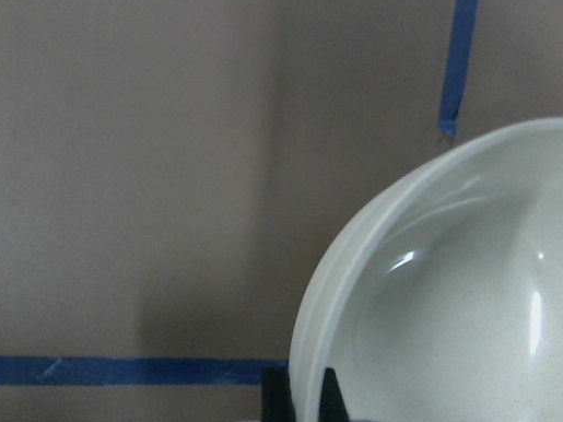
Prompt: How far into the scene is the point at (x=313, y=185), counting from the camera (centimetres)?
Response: 18.7 centimetres.

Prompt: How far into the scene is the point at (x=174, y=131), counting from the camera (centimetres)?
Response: 17.1 centimetres.

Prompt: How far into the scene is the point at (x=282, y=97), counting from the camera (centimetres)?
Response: 17.9 centimetres.

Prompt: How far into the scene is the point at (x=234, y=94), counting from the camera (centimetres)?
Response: 17.4 centimetres.

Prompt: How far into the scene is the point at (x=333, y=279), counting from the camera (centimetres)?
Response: 14.7 centimetres.

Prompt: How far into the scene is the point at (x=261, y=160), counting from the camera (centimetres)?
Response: 18.1 centimetres.

